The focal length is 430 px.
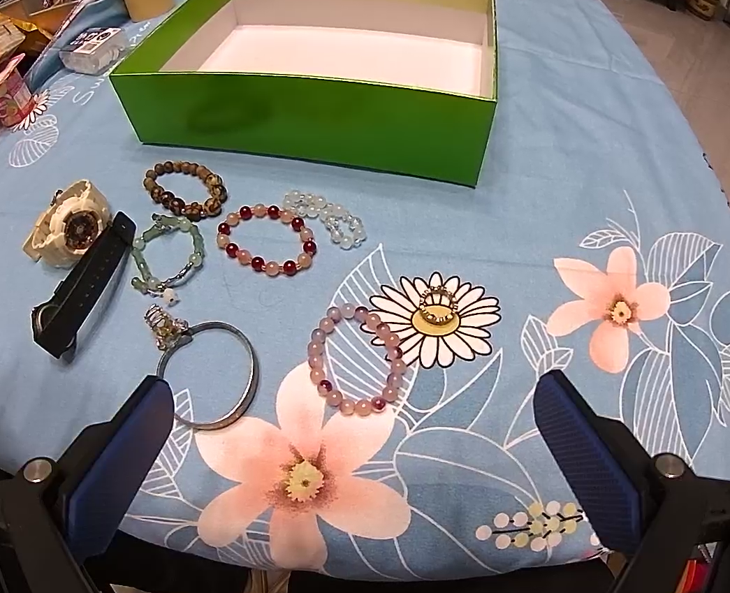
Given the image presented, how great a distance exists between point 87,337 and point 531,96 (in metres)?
0.394

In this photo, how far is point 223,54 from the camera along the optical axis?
1.208ft

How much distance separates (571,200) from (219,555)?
310 millimetres

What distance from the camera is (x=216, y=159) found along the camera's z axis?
298 millimetres

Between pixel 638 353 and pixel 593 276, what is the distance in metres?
0.058

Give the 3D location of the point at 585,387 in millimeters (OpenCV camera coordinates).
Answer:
(122, 53, 215)

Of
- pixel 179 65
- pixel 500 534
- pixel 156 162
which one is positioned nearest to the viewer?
pixel 500 534

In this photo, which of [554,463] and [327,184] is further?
[327,184]

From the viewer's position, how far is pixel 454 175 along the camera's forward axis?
0.274m

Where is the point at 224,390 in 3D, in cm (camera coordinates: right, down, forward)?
(-7.5, 5.2, 21.9)

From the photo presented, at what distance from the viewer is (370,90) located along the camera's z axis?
0.740ft

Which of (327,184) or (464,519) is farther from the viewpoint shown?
(327,184)

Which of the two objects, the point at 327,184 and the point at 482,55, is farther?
the point at 482,55

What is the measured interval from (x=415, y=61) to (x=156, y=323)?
31.0 cm

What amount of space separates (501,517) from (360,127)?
0.237m

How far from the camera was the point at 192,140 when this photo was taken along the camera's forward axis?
0.969 feet

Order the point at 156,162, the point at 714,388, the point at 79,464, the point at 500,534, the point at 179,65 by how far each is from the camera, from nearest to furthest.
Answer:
the point at 79,464, the point at 500,534, the point at 714,388, the point at 156,162, the point at 179,65

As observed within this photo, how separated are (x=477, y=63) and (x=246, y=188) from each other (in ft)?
0.802

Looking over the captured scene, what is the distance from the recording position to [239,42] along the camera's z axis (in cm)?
37.6

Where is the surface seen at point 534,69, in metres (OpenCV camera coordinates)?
(0.166, -0.215, 0.350)

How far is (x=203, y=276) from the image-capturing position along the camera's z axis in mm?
251

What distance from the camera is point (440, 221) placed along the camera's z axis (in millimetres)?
267

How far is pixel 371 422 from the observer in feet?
0.694
